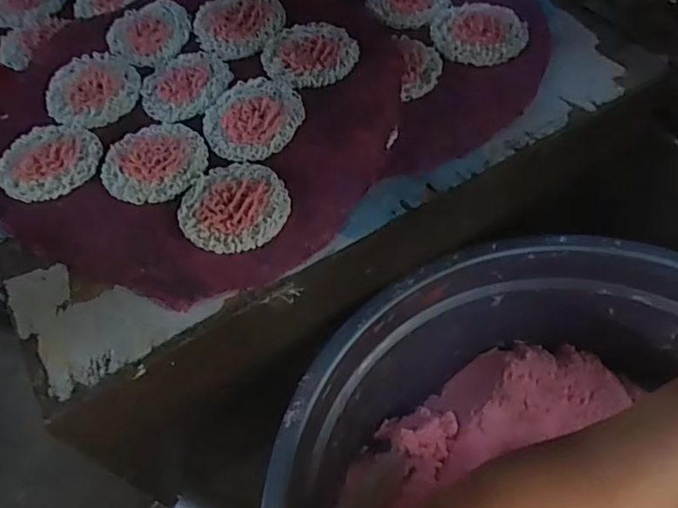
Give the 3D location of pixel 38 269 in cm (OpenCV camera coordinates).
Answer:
(-20.6, 1.0, 39.1)

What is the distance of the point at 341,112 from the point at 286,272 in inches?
5.67

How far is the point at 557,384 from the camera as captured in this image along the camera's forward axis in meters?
0.50

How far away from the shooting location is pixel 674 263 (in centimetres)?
44.2

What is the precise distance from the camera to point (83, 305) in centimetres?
37.7

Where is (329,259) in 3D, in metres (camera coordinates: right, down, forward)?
(-0.006, 0.004, 0.389)

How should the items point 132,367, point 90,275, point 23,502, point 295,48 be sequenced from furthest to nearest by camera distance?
1. point 23,502
2. point 295,48
3. point 90,275
4. point 132,367

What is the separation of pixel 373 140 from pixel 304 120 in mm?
66

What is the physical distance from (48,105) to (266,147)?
0.20 metres

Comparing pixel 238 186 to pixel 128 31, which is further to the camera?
pixel 128 31

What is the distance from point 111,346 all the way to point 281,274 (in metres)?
0.12

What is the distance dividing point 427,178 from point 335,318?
0.12 meters

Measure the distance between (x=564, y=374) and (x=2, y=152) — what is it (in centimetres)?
50.0

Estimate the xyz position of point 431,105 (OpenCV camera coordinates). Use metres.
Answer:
(0.074, -0.119, 0.465)

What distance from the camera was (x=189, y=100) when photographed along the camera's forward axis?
1.573ft

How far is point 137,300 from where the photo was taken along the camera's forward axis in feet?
1.23

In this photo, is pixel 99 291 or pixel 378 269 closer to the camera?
pixel 99 291

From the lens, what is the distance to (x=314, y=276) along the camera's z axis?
0.39m

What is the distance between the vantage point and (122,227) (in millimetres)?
412

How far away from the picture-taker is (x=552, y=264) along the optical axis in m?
0.47

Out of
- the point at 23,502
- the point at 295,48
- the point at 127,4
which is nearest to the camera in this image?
the point at 295,48

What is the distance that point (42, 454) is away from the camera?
53.54 inches

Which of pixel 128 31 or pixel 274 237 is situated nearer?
pixel 274 237
